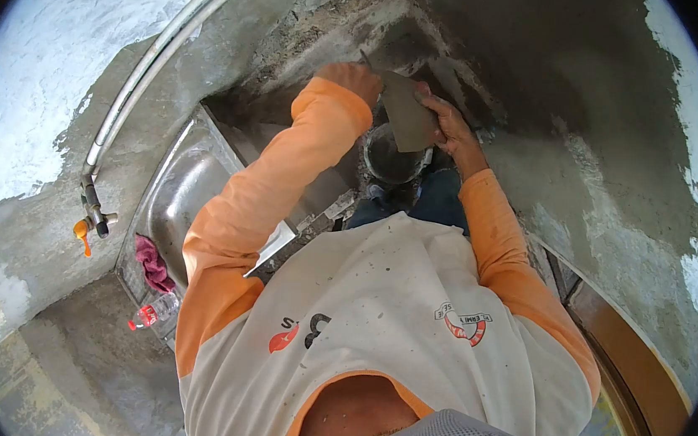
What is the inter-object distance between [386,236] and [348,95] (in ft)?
0.781

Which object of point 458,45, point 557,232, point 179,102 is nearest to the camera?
point 179,102

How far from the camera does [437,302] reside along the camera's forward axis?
0.802ft

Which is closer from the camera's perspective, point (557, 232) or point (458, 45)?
point (458, 45)

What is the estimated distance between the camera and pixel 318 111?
25.4 cm

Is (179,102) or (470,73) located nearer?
(179,102)

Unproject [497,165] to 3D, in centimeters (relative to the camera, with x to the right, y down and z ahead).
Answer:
(71.6, -25.8, 107.8)

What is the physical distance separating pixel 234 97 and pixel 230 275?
62.1 centimetres

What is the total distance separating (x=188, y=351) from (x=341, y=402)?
0.166m

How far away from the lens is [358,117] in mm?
265

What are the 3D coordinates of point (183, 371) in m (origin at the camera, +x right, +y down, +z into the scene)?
(-0.169, 0.156, 0.189)

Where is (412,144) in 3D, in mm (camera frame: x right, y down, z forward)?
(111, -130, 432)

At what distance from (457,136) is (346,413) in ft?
1.509

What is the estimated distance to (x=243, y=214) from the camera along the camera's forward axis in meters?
0.279

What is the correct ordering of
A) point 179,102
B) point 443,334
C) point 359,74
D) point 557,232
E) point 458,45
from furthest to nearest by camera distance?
point 557,232 → point 458,45 → point 179,102 → point 359,74 → point 443,334

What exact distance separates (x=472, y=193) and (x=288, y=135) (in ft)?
1.106

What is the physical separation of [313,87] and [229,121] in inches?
21.59

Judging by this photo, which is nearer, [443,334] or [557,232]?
[443,334]

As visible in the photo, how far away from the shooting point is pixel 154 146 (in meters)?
0.553

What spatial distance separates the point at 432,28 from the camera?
69.5 cm

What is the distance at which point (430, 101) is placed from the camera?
44.2 cm

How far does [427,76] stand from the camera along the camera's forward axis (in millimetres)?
1077

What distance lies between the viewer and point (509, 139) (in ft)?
2.532
